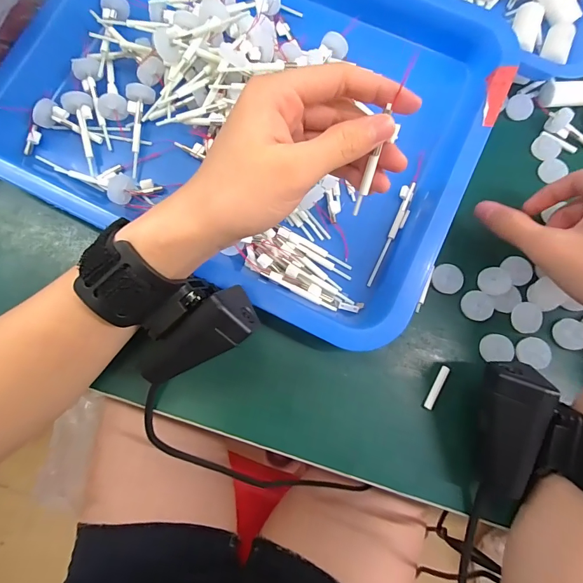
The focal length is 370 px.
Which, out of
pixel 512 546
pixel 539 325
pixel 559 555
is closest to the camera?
pixel 559 555

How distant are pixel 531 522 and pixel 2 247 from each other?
0.377 metres

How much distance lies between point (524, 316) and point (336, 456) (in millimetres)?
163

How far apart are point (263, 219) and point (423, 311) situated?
0.153 m

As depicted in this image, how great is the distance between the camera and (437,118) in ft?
0.892

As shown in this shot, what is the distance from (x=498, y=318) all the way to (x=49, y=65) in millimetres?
383

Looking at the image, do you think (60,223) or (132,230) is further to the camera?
(60,223)

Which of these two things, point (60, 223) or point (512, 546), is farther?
point (60, 223)

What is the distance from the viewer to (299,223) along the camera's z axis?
26.6 cm

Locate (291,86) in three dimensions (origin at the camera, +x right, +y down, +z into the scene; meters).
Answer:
(0.000, -0.096, 0.163)

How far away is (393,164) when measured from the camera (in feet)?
0.620

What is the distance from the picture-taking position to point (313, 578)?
0.423m

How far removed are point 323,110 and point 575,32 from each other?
261 mm

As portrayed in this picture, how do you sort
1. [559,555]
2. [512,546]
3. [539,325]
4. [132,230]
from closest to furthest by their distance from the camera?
1. [132,230]
2. [559,555]
3. [512,546]
4. [539,325]

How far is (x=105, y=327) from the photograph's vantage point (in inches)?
7.65

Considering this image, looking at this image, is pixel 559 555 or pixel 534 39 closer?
pixel 559 555

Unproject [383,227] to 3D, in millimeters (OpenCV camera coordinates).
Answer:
(67, -48, 267)

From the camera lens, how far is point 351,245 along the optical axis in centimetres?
26.7

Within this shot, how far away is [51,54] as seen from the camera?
261 mm

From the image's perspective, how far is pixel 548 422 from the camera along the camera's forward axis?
21.0 cm

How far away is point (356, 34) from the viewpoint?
27.4cm

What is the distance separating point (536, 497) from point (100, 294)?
0.261m

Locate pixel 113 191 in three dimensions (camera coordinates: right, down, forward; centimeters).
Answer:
(-12.6, -7.2, 25.4)
